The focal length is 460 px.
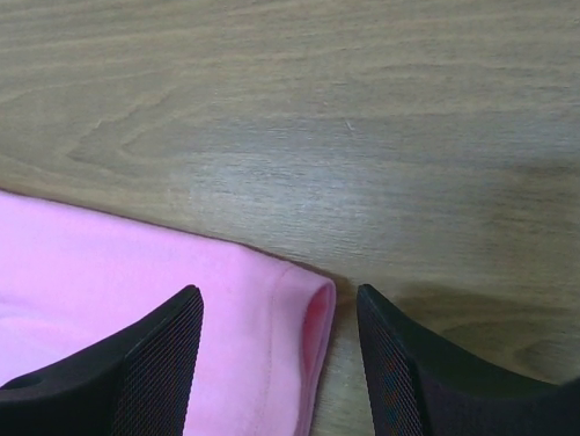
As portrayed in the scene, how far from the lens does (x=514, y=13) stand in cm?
15.3

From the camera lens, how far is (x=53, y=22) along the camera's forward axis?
0.839 ft

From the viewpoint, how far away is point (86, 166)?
0.243 meters

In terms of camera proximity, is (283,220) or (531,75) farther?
(283,220)

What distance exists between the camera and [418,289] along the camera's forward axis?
165 mm

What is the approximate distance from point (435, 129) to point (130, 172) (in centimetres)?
14.7

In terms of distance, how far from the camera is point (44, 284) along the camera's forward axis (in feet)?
0.836

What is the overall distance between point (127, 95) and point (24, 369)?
6.73 inches

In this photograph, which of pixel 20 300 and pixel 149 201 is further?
pixel 20 300

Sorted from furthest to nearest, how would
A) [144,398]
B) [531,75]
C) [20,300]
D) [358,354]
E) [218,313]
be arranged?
[20,300], [218,313], [358,354], [531,75], [144,398]

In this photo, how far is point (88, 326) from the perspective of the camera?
0.785 feet

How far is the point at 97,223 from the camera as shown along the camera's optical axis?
23.7cm

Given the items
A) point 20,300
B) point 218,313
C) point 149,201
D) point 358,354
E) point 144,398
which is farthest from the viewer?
point 20,300

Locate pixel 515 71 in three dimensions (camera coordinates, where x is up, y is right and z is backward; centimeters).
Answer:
(4.9, 7.5, -15.2)

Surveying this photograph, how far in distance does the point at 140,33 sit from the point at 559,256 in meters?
0.207

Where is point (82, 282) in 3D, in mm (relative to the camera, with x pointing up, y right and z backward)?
(-34, -110, -241)

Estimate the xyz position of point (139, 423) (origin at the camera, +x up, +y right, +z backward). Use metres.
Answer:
(-0.041, -0.030, -0.090)

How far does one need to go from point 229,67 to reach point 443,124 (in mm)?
96

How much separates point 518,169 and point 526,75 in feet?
0.101

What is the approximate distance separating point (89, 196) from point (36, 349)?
9.7 cm

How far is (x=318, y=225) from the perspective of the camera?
18.3cm

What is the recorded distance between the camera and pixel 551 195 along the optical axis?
0.147 metres

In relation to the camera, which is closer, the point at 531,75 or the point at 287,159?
the point at 531,75
